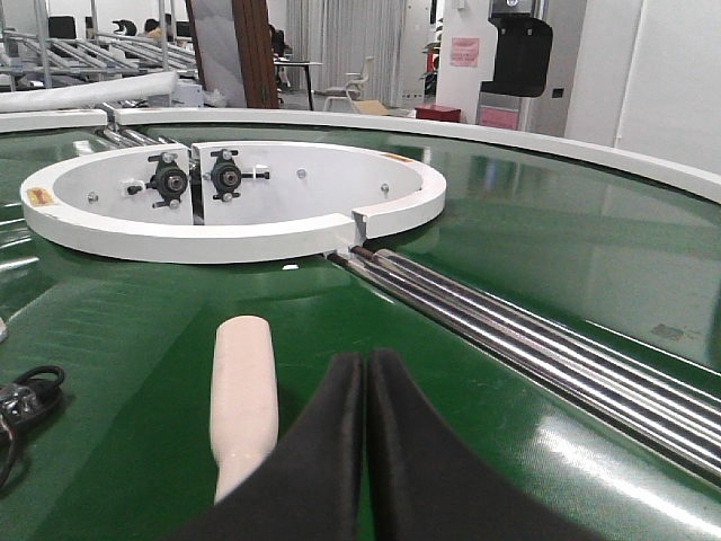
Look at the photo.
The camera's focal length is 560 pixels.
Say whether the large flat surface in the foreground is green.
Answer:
Yes, it's green.
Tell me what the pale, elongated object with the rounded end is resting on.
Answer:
It is resting on the green surface.
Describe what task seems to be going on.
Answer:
The gripper seems to be over a green surface near a pale, rounded, elongated object, perhaps about to pick it up, though the exact task isn't clear.
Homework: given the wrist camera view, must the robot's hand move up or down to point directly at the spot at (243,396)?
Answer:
down
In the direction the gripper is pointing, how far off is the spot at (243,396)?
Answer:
0.17 m
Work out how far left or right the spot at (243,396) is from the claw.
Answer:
0.07 m to the left
